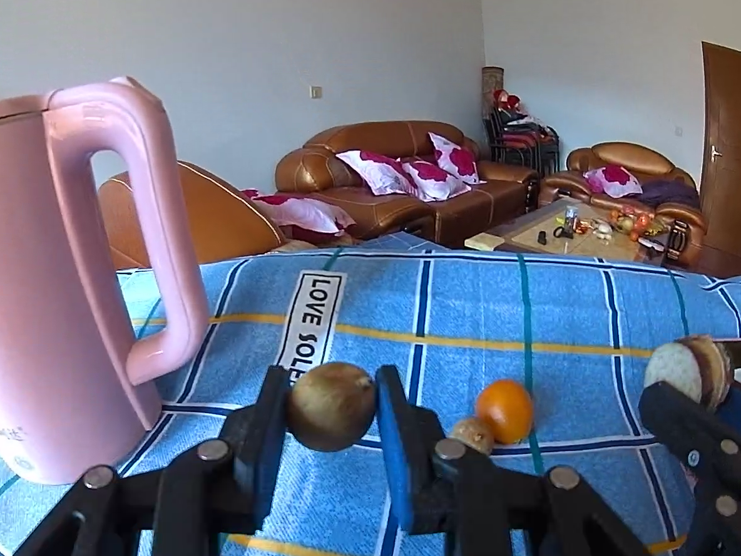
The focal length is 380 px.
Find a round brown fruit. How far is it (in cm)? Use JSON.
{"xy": [330, 404], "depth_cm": 10.1}
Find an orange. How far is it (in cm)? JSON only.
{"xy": [504, 404], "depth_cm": 19.4}
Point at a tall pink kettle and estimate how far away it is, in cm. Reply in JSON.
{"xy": [10, 246], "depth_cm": 13.3}
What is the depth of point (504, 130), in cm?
336.2
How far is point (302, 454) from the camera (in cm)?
20.1
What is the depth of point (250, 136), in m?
2.25
